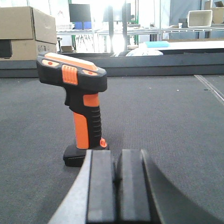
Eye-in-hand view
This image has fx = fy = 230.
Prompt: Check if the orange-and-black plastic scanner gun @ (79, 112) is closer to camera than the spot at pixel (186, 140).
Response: Yep.

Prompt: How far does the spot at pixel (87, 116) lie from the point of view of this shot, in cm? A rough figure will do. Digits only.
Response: 36

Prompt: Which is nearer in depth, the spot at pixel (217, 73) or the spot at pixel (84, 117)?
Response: spot at pixel (84, 117)

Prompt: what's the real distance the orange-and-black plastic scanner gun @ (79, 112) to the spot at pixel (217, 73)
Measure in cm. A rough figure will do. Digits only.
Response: 75

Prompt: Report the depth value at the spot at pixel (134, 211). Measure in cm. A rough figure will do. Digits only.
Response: 8

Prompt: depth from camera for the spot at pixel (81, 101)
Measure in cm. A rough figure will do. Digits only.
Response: 35

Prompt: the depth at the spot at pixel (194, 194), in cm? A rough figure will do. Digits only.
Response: 32

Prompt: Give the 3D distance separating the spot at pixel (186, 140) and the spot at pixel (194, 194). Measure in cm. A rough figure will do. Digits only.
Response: 15

